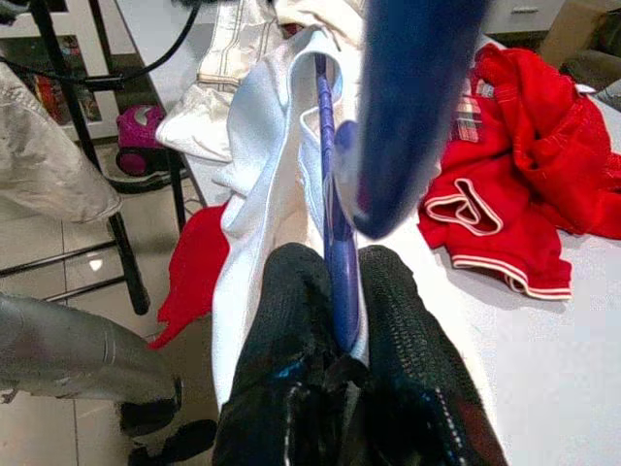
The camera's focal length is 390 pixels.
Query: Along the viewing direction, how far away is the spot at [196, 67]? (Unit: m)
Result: about 0.534 m
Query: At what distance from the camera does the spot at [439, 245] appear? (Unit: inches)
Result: about 14.7 in
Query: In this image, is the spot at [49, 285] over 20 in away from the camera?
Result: yes
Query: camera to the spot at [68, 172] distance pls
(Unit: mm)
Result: about 738 mm
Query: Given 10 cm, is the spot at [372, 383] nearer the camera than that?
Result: yes
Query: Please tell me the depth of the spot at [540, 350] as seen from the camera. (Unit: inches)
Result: about 12.4 in
